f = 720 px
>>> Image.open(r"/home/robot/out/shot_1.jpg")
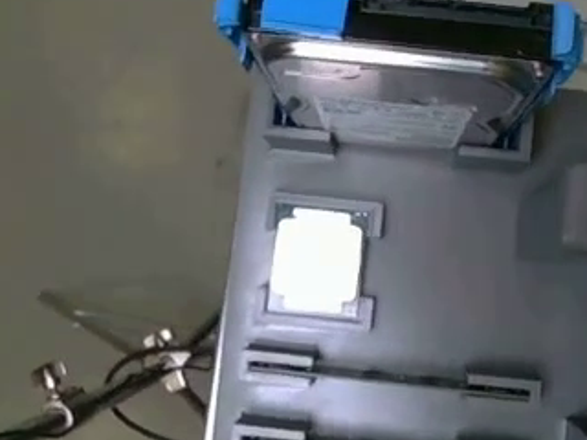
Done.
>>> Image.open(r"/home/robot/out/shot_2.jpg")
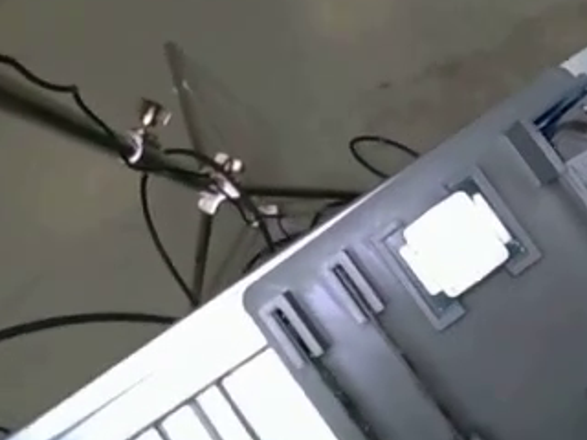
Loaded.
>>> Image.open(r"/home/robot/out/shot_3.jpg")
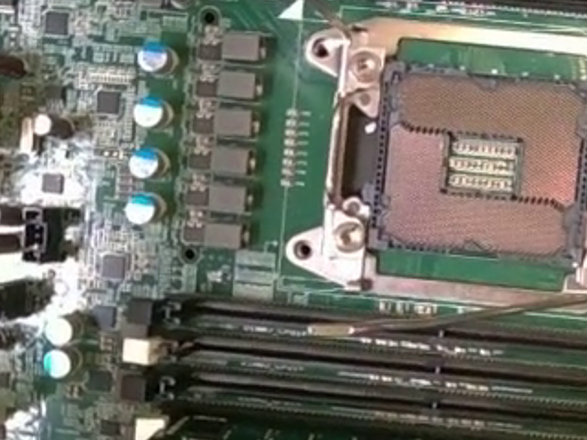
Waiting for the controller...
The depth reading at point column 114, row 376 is 21.3 cm.
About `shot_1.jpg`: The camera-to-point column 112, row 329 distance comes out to 125.3 cm.
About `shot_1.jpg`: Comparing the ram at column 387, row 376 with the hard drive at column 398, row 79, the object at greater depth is the ram.
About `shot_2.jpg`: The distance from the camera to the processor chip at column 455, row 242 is 34.9 cm.
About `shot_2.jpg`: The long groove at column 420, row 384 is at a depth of 35.3 cm.
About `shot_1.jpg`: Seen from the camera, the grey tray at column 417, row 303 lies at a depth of 36.3 cm.
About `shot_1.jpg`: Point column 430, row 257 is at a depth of 36.4 cm.
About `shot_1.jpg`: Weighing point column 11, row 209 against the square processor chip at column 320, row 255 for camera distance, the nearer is the square processor chip at column 320, row 255.
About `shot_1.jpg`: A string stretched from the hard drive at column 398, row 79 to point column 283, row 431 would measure 18.5 cm.
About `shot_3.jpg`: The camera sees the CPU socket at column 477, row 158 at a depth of 19.8 cm.
